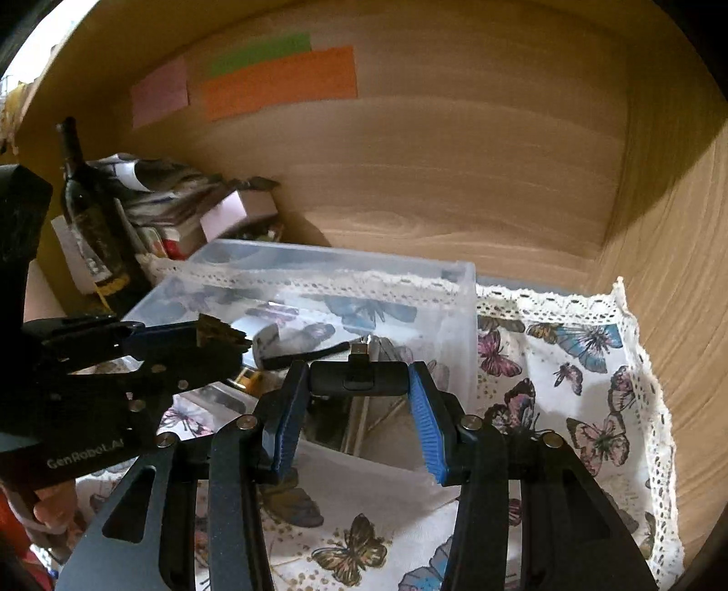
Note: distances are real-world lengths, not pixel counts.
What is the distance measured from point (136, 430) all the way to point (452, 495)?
0.556 feet

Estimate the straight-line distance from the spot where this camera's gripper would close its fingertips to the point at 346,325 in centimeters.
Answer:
13.4

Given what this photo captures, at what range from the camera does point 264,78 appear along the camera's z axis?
0.237m

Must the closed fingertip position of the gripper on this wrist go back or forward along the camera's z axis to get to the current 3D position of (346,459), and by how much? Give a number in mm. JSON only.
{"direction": "back", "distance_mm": 26}

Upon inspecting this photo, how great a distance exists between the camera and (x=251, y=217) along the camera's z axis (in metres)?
0.297

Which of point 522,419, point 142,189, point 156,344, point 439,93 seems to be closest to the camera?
point 156,344

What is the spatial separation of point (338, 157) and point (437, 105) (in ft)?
0.411

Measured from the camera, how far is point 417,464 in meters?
0.159

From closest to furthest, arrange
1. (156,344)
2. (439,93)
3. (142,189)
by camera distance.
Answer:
(156,344) < (439,93) < (142,189)

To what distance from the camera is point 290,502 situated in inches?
5.53

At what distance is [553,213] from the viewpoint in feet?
0.842

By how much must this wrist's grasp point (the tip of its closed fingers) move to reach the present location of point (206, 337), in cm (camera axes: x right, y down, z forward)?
(-7.9, -1.8, 0.2)

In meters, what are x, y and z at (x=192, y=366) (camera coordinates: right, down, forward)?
(-0.076, 0.030, 0.112)

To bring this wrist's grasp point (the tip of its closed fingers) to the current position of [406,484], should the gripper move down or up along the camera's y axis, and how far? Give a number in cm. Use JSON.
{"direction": "down", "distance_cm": 7.8}

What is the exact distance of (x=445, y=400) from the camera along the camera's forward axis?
0.091 m

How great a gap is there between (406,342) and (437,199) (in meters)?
0.166

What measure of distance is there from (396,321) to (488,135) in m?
0.217

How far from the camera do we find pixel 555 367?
20.1 cm

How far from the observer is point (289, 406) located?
87 mm

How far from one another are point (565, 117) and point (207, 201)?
1.350 feet

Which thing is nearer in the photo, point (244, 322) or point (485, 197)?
point (244, 322)

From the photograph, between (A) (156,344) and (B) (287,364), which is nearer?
(A) (156,344)

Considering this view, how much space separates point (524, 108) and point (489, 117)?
42 millimetres

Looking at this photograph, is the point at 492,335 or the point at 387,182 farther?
the point at 387,182

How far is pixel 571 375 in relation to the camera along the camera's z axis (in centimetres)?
19.1

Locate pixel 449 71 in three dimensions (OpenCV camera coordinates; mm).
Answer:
(92, -228, 197)

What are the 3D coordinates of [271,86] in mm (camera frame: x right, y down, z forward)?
(-98, -249, 243)
